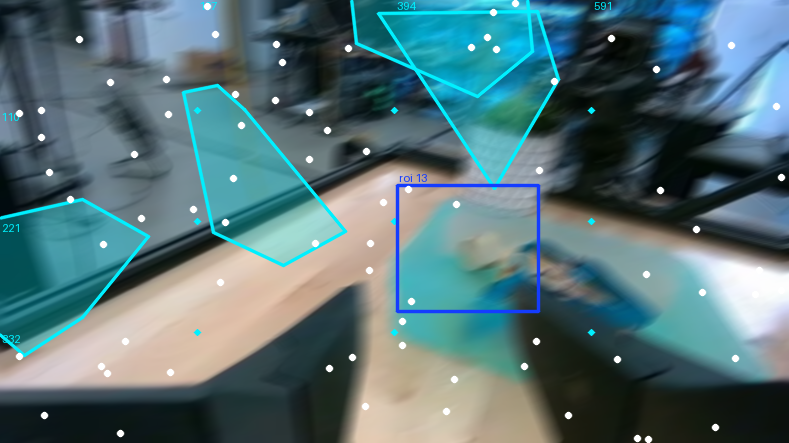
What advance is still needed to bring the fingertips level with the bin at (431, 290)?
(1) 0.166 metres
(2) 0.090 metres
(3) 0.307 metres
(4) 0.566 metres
(1) 0.166 metres
